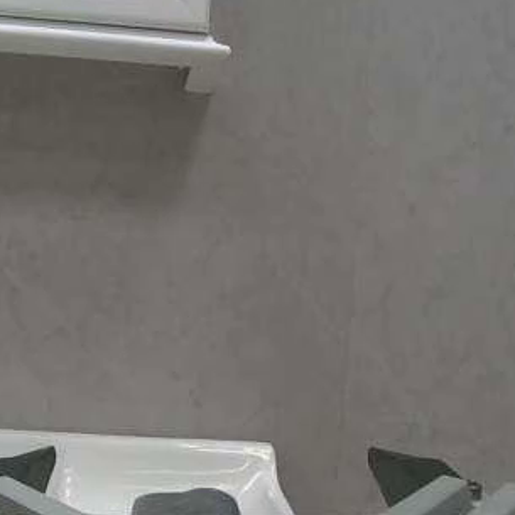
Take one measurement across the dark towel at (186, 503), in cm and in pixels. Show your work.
True size: about 9.4 cm
Edges: (134, 503), (235, 503)
Size in pixels = 235 - 134 = 101 px
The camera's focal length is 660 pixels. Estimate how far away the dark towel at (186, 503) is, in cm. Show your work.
Distance = focal length * true size / size in pixels = 660 * 9.4 / 101 = 61.4 cm
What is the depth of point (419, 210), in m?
0.702
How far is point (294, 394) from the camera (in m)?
0.712
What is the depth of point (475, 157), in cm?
70.1
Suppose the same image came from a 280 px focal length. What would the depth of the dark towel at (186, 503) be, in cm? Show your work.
Distance = focal length * true size / size in pixels = 280 * 9.4 / 101 = 26.1 cm
